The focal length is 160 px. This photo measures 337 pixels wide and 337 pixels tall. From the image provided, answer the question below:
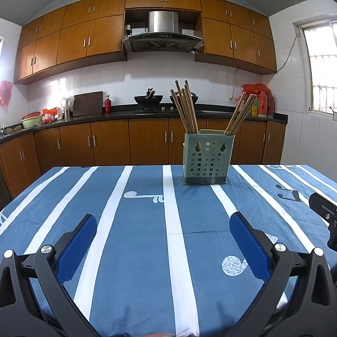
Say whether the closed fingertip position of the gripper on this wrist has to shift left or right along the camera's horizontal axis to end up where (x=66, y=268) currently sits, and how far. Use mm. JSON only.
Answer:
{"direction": "left", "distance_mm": 48}

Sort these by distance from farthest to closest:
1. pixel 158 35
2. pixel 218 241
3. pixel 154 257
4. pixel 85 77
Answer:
pixel 85 77 > pixel 158 35 > pixel 218 241 > pixel 154 257

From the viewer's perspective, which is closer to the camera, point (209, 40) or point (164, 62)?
point (209, 40)

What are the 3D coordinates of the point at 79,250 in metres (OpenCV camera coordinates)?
(-0.053, 0.050, 0.076)

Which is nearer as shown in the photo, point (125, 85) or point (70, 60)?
point (70, 60)

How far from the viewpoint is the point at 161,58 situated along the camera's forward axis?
173.0cm

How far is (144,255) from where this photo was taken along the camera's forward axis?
22.3cm

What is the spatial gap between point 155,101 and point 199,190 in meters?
1.426

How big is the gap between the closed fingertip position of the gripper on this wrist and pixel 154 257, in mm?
138

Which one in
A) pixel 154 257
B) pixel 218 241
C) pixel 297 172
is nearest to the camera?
pixel 154 257

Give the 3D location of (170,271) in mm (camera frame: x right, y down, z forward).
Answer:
(4, 148, 197)

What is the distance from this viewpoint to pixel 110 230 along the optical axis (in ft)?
0.889

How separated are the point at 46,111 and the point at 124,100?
3.727ft

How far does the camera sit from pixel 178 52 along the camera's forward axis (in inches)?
67.70

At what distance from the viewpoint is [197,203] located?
0.364 metres

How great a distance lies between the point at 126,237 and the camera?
0.845 feet

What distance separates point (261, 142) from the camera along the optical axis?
1.700 m

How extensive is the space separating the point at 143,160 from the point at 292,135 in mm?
1884

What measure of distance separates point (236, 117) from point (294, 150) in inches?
74.10

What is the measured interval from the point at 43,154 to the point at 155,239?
1833 mm

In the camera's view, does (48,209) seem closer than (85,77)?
Yes

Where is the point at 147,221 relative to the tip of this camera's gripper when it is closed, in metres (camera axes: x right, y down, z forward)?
(-0.037, 0.069, 0.173)

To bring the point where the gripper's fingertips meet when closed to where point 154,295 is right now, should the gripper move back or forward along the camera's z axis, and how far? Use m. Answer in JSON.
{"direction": "forward", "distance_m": 0.027}

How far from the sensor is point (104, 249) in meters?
0.225

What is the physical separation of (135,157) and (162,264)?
56.64 inches

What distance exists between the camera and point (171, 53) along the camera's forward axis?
1717 mm

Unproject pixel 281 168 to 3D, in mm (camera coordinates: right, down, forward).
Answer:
(496, 2, 580)
